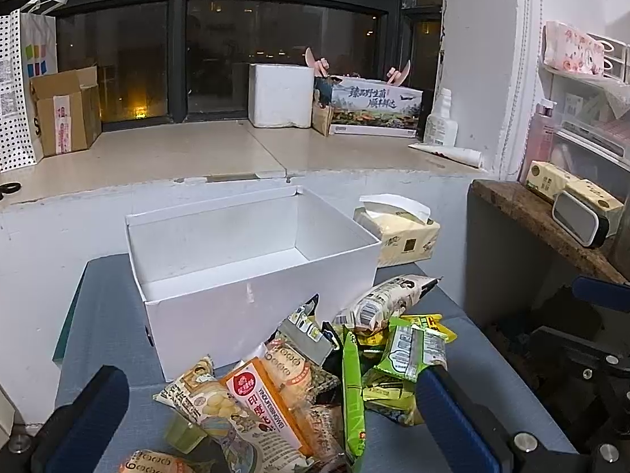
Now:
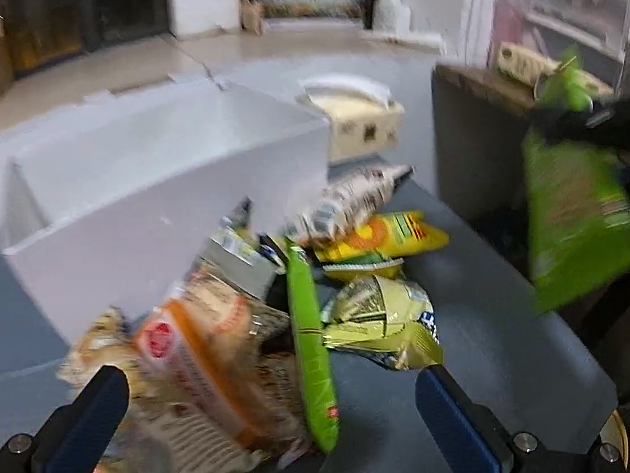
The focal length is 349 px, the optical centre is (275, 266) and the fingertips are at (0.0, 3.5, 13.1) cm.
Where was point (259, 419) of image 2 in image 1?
[312, 442]
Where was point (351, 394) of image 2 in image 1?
[374, 437]
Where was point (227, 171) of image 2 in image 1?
[303, 273]
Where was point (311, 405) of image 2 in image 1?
[349, 431]
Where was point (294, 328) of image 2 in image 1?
[343, 384]
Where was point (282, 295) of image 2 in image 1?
[335, 364]
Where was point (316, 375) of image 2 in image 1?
[355, 413]
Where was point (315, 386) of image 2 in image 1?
[353, 419]
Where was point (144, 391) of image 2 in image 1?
[238, 413]
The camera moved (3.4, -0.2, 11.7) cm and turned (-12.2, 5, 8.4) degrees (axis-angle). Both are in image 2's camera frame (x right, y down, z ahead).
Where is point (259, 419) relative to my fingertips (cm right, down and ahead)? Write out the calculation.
Same point in image 1: (312, 442)
Lens distortion: too large to triangulate
Depth by eye ≈ 19.5 cm
Right of the camera ≈ -0.9 cm
Down from the camera ≈ 9.1 cm
Offset = (right, down, depth) - fingertips = (-0.9, 9.1, 19.5) - (0.0, 3.5, 13.1) = (-0.9, 5.6, 6.4) cm
If I closed now, would that point be between the fingertips? no
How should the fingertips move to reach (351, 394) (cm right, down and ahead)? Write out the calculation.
Same point in image 1: (374, 437)
Lens distortion: too large to triangulate
Depth by eye ≈ 24.0 cm
Right of the camera ≈ 5.6 cm
Down from the camera ≈ 9.4 cm
Offset = (right, down, depth) - fingertips = (5.6, 9.4, 24.0) - (0.0, 3.5, 13.1) = (5.6, 5.9, 10.9) cm
If I closed now, would that point be between the fingertips? no
